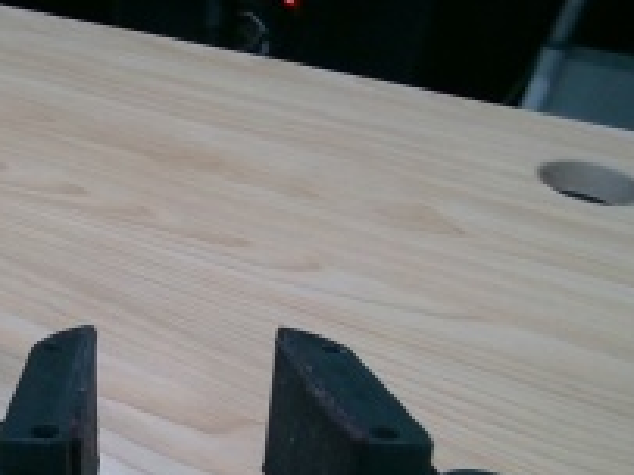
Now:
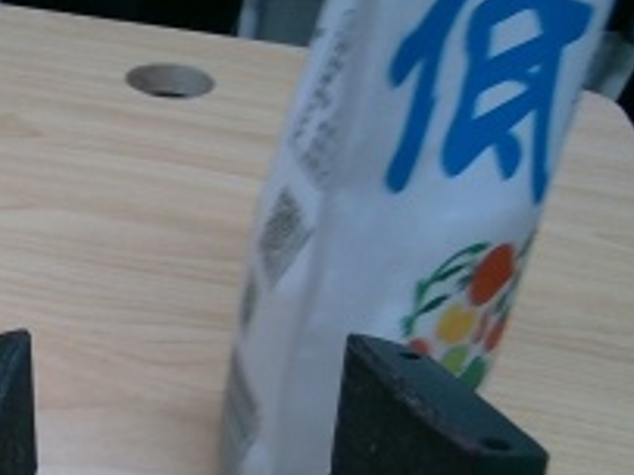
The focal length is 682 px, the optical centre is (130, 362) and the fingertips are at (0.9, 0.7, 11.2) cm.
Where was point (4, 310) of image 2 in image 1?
[488, 442]
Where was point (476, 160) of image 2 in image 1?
out of view
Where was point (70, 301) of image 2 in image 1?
[565, 444]
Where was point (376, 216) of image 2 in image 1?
out of view
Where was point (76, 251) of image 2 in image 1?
[554, 383]
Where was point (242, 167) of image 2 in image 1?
out of view
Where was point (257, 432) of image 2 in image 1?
out of view
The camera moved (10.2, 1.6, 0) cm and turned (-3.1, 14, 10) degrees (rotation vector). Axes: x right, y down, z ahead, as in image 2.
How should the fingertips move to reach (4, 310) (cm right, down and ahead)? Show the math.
Same point in image 1: (488, 442)
Lens distortion: small
Corrected for the turn = (488, 442) rotated by (3.1, -14, -10) degrees = (301, 356)
Parallax in x = 301 - 4 = 297 px
Pixels from centre = 301 - 130 = 171 px
Depth = (focal length × move right - pixels from centre × move ahead) / parallax = (682 × 10.2 - 171 × 0) / 297 = (6956.4 - 0) / 297 = 6956.4 / 297 = 23.4 cm
Right of the camera = (x - centre x) × depth / focal length = (4 - 130) × 23.4 / 682 = -4.3 cm
Down from the camera = (y - centre y) × depth / focal length = (310 - 362) × 23.4 / 682 = -1.8 cm
Offset = (right, down, depth) - fingertips = (-4.3, -1.8, 23.4) - (0.9, 0.7, 11.2) = (-5.2, -2.5, 12.2) cm
Between the fingers? no
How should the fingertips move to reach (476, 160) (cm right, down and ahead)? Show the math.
Same point in image 1: out of view, so can't triangulate
Depth ≈ 12.3 cm
Right of the camera = (x - centre x) × depth / focal length = (476 - 130) × 12.3 / 682 = 6.2 cm
Down from the camera = (y - centre y) × depth / focal length = (160 - 362) × 12.3 / 682 = -3.6 cm
Offset = (right, down, depth) - fingertips = (6.2, -3.6, 12.3) - (0.9, 0.7, 11.2) = (5.3, -4.3, 1.1) cm
Between the fingers? no
